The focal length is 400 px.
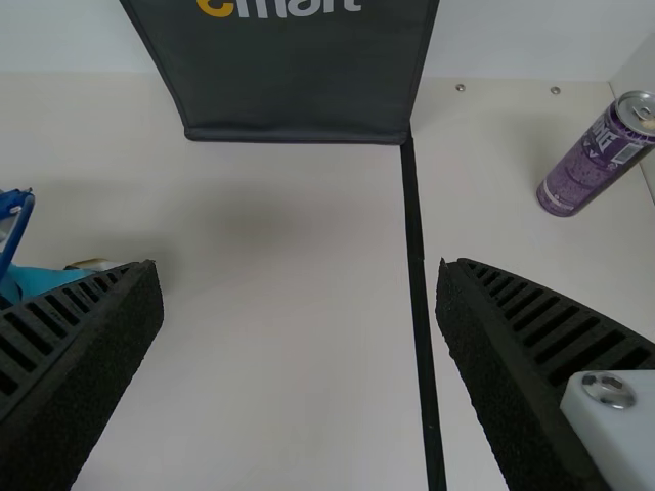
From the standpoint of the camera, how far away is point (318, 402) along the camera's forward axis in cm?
40.5

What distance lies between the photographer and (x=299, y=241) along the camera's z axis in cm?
48.0

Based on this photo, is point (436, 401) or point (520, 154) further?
point (520, 154)

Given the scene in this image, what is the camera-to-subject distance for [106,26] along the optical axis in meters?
0.53

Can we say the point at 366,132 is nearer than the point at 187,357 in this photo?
No

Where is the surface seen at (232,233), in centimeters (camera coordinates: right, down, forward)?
(-11.5, -1.3, 48.4)

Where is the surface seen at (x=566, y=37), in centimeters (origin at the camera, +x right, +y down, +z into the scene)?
(32.2, -28.1, 53.8)

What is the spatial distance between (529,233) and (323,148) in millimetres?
281

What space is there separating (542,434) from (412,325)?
15.23 inches

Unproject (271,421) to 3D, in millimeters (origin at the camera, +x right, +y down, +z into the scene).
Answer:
(-56, 175, 397)

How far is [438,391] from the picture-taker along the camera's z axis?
41.1 centimetres

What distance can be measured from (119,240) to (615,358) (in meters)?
0.51

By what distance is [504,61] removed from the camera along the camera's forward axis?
57.4cm

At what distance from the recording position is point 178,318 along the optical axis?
0.44 m

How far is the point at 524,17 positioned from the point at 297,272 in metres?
0.44

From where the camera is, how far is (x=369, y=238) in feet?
1.58

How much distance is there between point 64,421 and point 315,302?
1.252ft

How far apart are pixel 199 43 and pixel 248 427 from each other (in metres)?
0.39

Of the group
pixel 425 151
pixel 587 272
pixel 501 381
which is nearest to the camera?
pixel 501 381

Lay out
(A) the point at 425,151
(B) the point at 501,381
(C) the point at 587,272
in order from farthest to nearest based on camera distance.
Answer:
1. (A) the point at 425,151
2. (C) the point at 587,272
3. (B) the point at 501,381

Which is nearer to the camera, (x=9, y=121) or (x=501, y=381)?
(x=501, y=381)

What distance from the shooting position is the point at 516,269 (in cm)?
46.9

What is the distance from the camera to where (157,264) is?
466 mm
